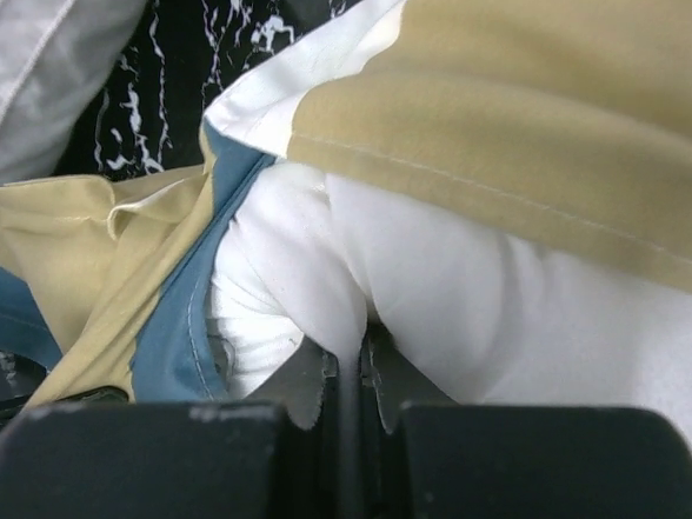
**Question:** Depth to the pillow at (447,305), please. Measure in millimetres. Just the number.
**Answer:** 132

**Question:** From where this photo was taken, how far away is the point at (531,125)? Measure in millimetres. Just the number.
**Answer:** 135

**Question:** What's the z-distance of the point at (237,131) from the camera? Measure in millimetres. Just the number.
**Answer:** 148

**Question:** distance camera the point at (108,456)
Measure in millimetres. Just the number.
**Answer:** 32

